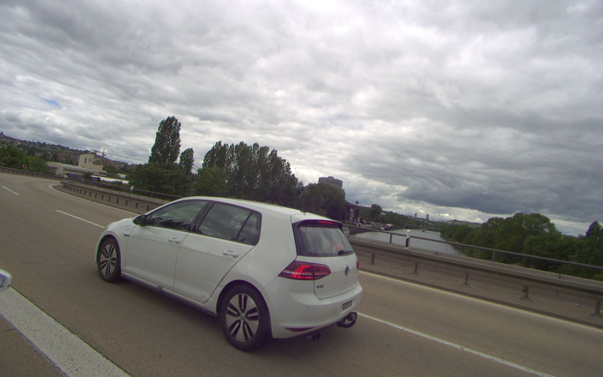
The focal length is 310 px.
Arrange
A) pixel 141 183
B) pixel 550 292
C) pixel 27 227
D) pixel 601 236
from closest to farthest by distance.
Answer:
pixel 27 227 < pixel 550 292 < pixel 141 183 < pixel 601 236

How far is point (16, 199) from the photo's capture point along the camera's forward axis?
12937mm

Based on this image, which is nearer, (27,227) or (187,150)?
(27,227)

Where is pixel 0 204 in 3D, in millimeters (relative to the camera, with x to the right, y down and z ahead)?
(-10477, 250, 10747)

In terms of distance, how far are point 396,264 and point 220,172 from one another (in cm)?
6876

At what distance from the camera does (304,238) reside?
3.11m

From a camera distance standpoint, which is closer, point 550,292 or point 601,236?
point 550,292

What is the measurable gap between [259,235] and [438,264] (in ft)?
21.4

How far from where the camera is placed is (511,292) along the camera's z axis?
26.9ft

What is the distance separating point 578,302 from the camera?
7934 millimetres

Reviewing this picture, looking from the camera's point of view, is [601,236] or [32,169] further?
[601,236]

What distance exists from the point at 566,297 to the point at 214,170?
237 feet

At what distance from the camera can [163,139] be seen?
6359cm

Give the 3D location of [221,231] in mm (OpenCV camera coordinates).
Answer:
(-1065, 429, 4071)

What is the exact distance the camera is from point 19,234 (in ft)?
21.4

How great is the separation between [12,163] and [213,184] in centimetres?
3506

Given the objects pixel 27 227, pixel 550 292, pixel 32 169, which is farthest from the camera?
pixel 32 169

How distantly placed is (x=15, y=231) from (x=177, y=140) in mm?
63396

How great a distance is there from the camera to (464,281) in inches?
348

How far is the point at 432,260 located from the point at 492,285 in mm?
1898

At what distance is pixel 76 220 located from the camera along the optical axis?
32.1ft

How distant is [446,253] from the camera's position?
9570 millimetres

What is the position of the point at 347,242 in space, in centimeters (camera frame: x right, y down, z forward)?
(49, 48, 340)
